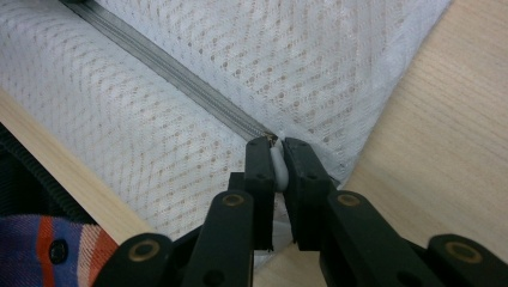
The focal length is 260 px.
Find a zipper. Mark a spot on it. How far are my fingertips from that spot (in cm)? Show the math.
Where the fingertips would meet: pixel (274, 158), depth ≈ 11.2 cm
Zipper: pixel (180, 78), depth ≈ 12.1 cm
Forward = object depth - fingertip depth = 12.1 - 11.2 = 0.9 cm
Right of the fingertips ≈ -4.3 cm
Down from the fingertips ≈ -3.7 cm
Straight-line distance = √(forward² + right² + down²) = √(0.9² + (-4.3)² + (-3.7)²) = 5.7 cm
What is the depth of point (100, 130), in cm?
12.5
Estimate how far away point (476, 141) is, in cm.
9.8
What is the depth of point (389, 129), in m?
0.105
